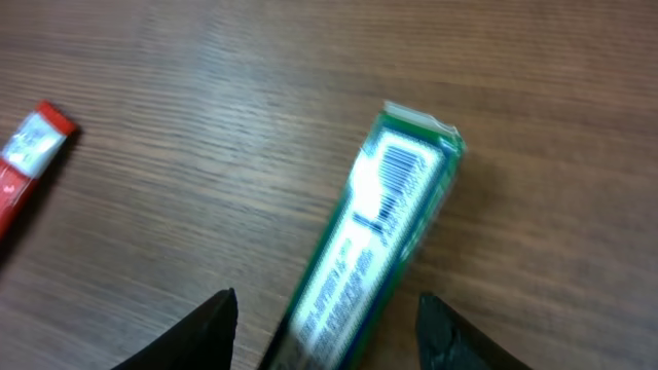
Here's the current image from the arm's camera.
**Question:** how much sideways and how much vertical for the gripper to target the red packet
Use a full sentence.
**Answer:** You point straight at the red packet after moving 14.3 cm left and 2.4 cm up.

**Question:** Hey, is the white barcode label located at (394, 173) within 6.7 cm of your fingertips right now?
**Answer:** yes

**Question:** how far till the fingertips are even with the red packet
Use a full sentence.
**Answer:** Along where the gripper points, the separation between its tips and the red packet is 8.5 cm.

